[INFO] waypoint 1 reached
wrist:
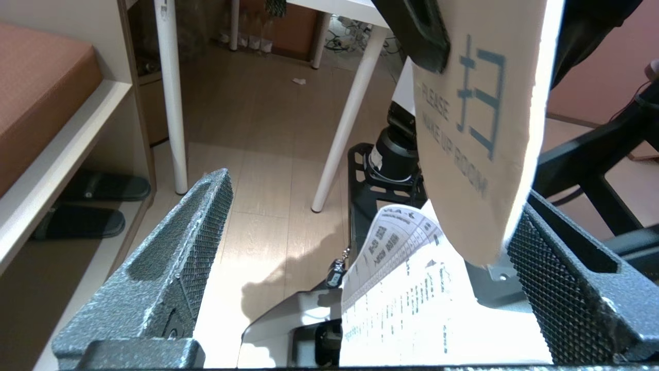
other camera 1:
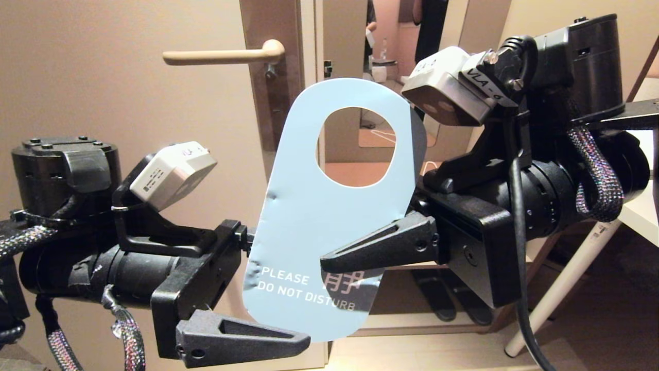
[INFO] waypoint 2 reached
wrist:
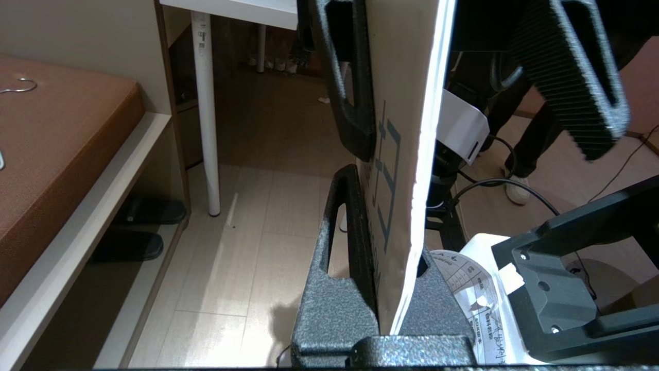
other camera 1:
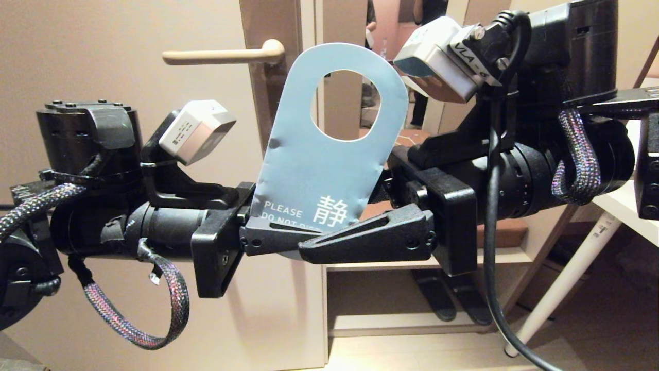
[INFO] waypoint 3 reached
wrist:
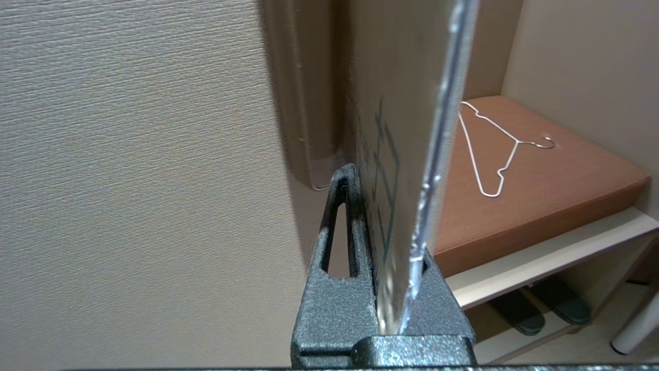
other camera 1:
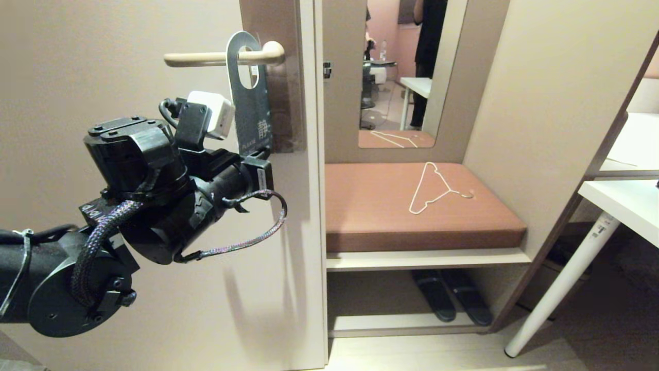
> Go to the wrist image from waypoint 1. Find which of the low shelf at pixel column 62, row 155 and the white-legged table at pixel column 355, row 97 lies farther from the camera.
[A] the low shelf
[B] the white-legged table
[B] the white-legged table
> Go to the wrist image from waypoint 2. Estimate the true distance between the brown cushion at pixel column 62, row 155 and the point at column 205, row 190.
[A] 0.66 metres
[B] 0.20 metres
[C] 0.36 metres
[A] 0.66 metres
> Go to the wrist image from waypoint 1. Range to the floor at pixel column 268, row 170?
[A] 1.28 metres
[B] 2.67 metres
[A] 1.28 metres
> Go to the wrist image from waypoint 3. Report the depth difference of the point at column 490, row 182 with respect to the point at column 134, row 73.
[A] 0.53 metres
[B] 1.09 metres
[A] 0.53 metres
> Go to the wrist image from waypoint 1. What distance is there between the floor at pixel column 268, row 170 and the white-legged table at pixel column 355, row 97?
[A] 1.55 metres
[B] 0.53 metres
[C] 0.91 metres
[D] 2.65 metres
[B] 0.53 metres
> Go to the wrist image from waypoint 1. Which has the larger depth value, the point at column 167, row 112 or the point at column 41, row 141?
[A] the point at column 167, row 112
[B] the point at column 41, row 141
[A] the point at column 167, row 112
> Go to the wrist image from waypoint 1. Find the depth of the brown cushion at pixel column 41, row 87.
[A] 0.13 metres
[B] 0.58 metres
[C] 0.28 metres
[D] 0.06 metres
[B] 0.58 metres
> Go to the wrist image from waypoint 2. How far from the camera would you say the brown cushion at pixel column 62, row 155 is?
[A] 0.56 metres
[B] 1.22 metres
[A] 0.56 metres
